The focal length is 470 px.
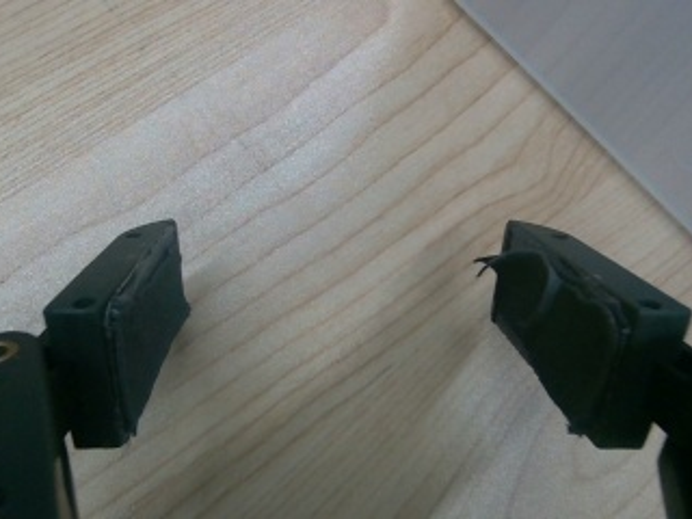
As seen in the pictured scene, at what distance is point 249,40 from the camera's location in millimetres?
126

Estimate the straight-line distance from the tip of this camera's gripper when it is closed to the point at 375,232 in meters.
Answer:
0.01

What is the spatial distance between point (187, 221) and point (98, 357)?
5.3 cm

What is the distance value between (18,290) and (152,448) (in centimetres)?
4.7

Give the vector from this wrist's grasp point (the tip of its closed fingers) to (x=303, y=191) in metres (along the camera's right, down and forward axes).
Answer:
(-0.011, -0.019, 0.004)

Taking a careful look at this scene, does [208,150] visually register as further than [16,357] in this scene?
Yes

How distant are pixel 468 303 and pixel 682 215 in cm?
6.5

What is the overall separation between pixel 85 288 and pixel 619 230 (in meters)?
0.12

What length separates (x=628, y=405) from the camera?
0.07 m

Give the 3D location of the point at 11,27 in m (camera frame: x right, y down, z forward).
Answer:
(-0.089, -0.062, 0.116)

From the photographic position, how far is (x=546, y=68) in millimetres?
137

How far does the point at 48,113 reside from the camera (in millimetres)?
112

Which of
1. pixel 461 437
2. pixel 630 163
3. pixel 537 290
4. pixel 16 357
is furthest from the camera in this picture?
pixel 630 163

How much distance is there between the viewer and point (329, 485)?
9.9 cm

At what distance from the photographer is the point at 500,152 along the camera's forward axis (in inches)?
5.03

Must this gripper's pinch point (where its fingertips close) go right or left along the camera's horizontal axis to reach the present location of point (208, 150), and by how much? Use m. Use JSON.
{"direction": "left", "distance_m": 0.035}

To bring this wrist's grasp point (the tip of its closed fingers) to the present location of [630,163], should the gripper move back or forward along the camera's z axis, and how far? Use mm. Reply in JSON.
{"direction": "forward", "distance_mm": 20}

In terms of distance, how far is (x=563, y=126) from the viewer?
0.13m

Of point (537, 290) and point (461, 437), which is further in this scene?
point (461, 437)

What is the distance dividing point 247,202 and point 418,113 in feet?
0.17

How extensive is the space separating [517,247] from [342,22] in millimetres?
83

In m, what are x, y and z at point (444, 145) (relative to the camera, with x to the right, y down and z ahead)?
(0.026, -0.030, 0.126)

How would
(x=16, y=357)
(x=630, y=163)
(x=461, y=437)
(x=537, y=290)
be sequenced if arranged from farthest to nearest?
(x=630, y=163) > (x=461, y=437) > (x=537, y=290) > (x=16, y=357)

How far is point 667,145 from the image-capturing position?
0.445 ft

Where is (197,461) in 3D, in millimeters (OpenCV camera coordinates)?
(-31, 43, 96)

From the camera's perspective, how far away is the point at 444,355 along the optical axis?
11.0 cm

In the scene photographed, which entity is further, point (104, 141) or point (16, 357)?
point (104, 141)
